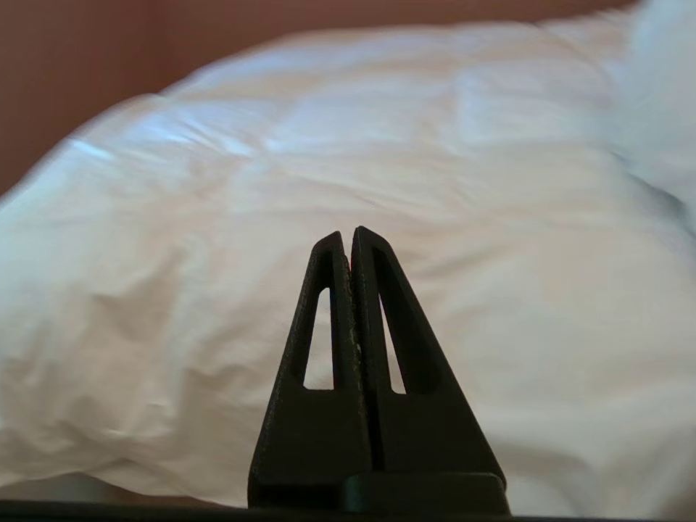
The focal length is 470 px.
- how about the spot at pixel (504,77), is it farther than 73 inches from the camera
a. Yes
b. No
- b.
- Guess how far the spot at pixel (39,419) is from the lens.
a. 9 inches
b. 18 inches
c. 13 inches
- b.
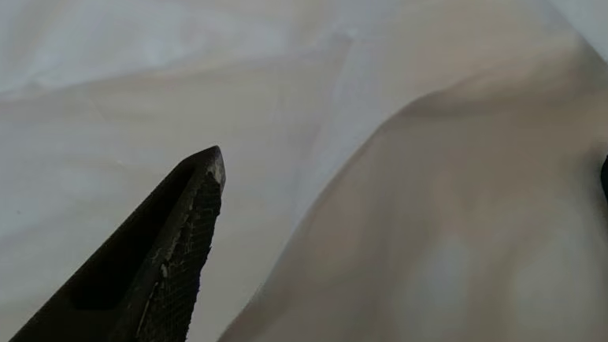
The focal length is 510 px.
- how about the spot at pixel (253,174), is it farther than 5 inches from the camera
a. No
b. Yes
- b.
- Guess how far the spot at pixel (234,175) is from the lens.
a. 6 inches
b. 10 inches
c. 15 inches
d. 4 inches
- a.
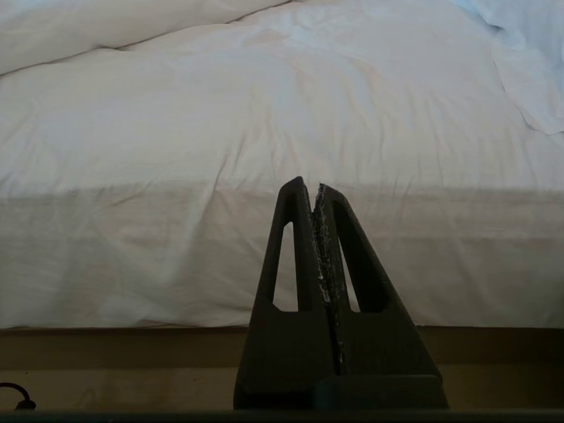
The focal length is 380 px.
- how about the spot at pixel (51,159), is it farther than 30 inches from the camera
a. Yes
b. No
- b.
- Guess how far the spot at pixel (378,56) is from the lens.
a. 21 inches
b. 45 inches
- a.
